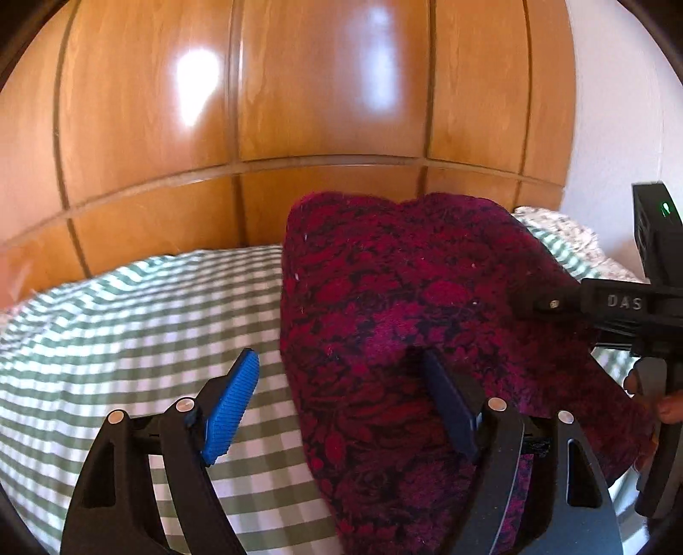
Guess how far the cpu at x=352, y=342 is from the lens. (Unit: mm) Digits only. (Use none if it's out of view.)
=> none
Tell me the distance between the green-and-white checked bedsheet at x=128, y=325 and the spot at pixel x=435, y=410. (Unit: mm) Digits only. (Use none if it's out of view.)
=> 322
